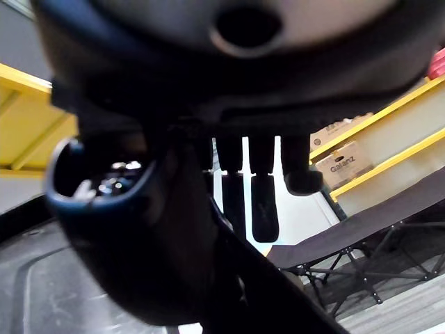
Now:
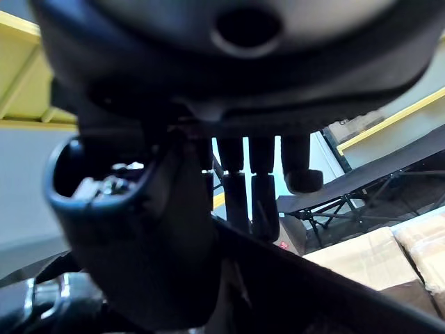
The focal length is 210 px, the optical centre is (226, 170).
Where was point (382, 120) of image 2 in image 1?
[371, 168]
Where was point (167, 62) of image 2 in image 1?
on the gripper
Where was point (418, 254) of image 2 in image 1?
out of view
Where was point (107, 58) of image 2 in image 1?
on the gripper
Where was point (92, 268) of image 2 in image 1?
on the gripper
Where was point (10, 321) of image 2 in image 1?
out of view
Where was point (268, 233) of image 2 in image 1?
on the gripper
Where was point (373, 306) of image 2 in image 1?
moved
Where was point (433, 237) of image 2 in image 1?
out of view
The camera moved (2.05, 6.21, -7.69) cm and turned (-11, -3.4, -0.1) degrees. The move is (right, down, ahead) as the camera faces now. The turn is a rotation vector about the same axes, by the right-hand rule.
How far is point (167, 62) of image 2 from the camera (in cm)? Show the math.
Match in image 1: it moves with the camera, so can't triangulate
Depth by eye ~ 4.6 cm
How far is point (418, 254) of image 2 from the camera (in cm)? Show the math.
Match in image 1: out of view, so can't triangulate
Depth by eye ~ 24.2 cm
